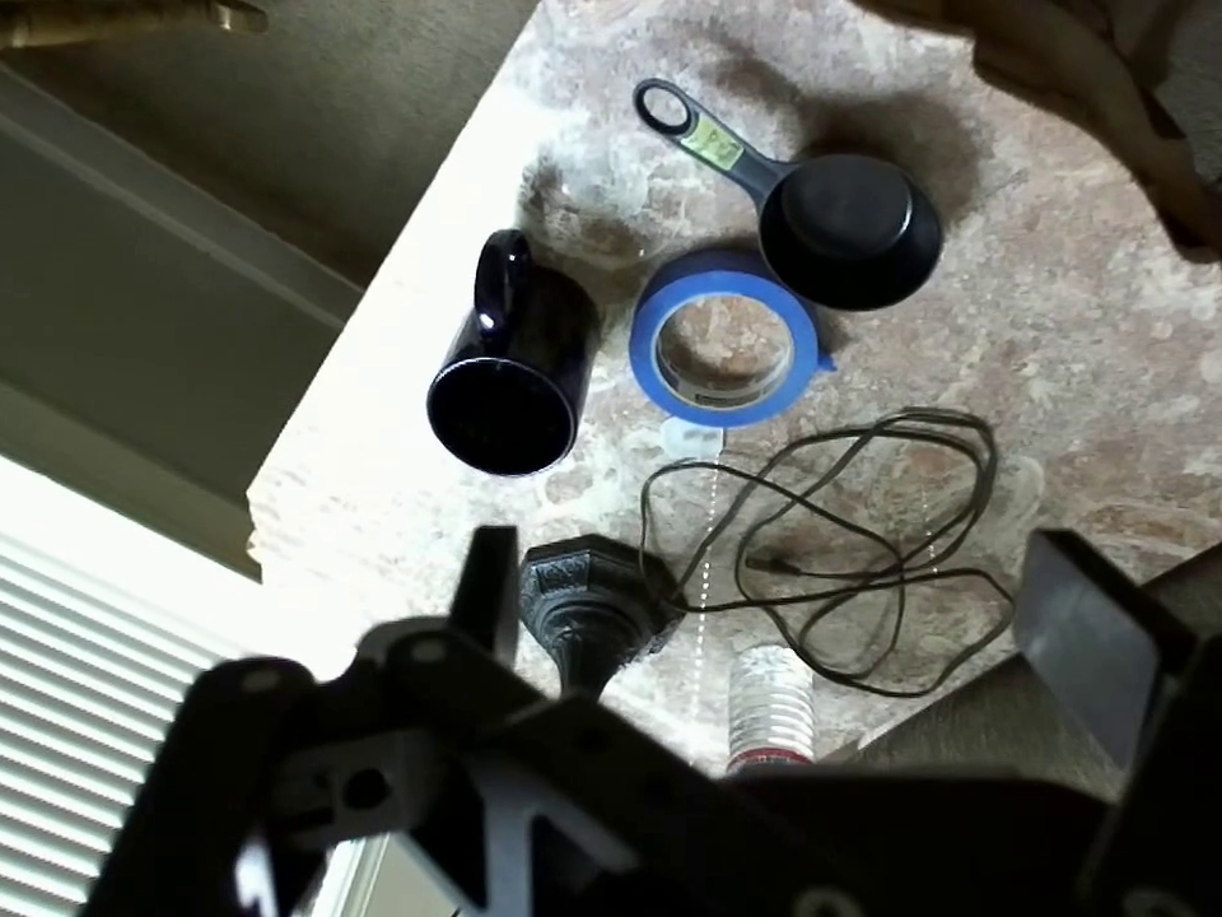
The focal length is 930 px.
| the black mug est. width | 2.9 in |
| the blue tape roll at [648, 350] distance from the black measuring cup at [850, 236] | 5.0 in |
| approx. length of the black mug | 4.9 in |
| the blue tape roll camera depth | 21.2 in |
